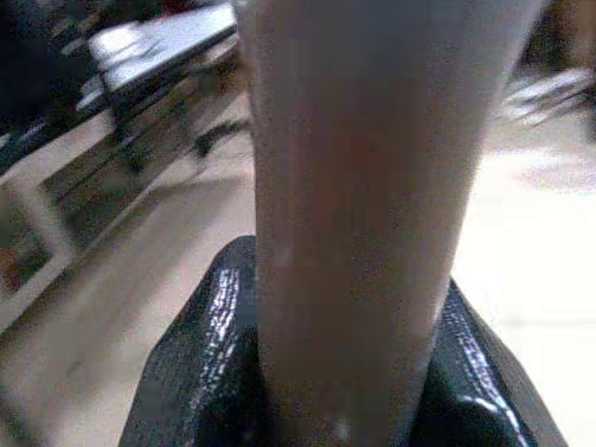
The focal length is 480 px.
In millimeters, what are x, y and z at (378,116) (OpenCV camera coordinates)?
(9, -12, 54)

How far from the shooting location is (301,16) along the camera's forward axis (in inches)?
2.06

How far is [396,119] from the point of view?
0.178 feet

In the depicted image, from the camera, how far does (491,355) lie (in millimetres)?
60

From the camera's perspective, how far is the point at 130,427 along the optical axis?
0.060 metres

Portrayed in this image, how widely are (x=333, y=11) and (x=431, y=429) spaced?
48 mm

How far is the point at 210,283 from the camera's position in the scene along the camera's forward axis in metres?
0.070

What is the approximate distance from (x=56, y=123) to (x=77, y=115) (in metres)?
0.055

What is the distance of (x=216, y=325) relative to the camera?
0.061 m

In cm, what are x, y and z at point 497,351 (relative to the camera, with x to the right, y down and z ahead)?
(2.5, 1.6, 6.2)

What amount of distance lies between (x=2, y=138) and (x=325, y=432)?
702 millimetres

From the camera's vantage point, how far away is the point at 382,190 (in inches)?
2.29

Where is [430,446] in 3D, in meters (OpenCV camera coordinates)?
(0.015, 0.026, 0.056)

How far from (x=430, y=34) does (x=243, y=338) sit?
41 mm

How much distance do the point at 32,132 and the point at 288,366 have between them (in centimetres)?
71.1

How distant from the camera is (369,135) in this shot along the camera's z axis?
0.182ft

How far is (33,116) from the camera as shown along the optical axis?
640 millimetres
